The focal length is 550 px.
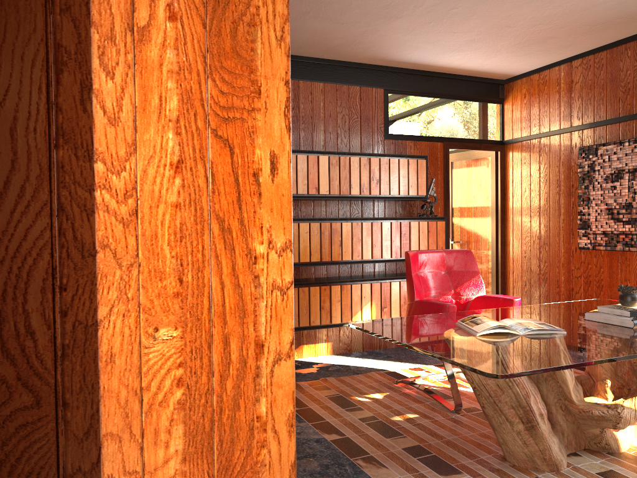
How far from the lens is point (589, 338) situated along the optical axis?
2.42 meters

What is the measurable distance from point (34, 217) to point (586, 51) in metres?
4.91

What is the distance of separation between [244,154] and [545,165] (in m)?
4.73

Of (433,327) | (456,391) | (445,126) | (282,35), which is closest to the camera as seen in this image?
(282,35)

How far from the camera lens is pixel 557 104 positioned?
16.3 ft

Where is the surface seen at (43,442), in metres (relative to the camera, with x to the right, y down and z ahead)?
(-0.42, 0.31, 0.85)

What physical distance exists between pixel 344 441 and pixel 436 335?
846 millimetres

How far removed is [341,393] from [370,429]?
680 millimetres

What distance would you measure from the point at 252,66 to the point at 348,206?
3.94 metres

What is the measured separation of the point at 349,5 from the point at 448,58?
151cm

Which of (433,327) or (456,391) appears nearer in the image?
(433,327)

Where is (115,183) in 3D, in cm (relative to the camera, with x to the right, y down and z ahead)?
(-33, -9, 89)

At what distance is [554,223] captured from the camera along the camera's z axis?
5019mm

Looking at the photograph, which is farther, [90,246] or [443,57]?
[443,57]

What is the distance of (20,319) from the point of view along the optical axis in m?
0.84

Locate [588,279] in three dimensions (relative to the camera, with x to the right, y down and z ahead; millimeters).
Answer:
(2301, 342, 4697)

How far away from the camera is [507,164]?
18.2 feet

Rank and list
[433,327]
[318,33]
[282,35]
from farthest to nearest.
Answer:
1. [318,33]
2. [433,327]
3. [282,35]

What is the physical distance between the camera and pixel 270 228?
994mm

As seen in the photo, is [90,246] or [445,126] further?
[445,126]

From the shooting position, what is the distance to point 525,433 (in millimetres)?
2480

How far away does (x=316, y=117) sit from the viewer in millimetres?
4758

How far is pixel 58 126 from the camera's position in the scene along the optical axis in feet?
2.79
